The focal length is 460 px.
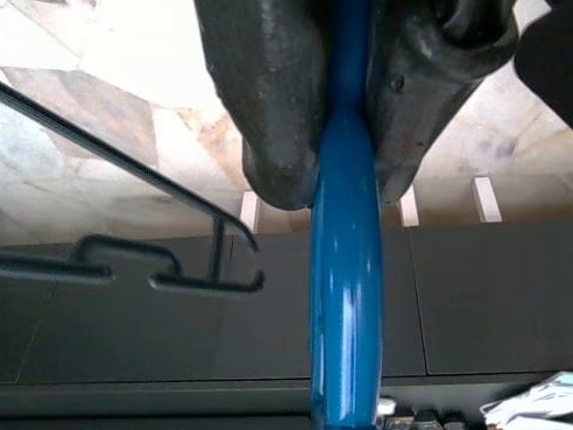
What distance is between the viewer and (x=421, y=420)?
78.1 centimetres

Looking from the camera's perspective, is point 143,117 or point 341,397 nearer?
point 341,397

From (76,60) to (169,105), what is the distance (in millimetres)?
183

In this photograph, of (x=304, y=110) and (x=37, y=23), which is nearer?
(x=304, y=110)

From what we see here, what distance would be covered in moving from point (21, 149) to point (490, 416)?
1099 millimetres

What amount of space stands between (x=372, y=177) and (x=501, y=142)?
40.79 inches

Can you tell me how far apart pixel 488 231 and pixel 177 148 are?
679mm

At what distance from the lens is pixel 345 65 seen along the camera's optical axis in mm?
66

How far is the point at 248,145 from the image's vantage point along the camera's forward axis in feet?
0.262

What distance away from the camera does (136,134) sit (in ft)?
3.352

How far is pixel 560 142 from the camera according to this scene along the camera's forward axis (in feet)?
3.188

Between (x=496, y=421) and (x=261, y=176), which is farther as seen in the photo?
(x=496, y=421)

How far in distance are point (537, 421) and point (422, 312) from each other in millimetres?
256

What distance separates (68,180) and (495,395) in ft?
3.365

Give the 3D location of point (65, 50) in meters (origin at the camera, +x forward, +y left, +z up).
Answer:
(0.890, 0.408, 0.305)

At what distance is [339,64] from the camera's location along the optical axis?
0.215 feet

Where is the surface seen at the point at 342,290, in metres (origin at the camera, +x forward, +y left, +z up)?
(0.064, -0.008, -0.010)

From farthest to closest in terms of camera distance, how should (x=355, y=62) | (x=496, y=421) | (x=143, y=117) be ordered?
(x=143, y=117)
(x=496, y=421)
(x=355, y=62)

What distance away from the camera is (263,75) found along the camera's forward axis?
0.061m

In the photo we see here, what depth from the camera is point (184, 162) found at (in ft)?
3.528

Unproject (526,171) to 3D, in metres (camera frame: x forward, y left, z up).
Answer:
(1.042, -0.564, 0.103)

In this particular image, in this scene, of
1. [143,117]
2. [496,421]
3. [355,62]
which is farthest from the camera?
[143,117]

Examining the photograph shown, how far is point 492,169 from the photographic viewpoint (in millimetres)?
1040
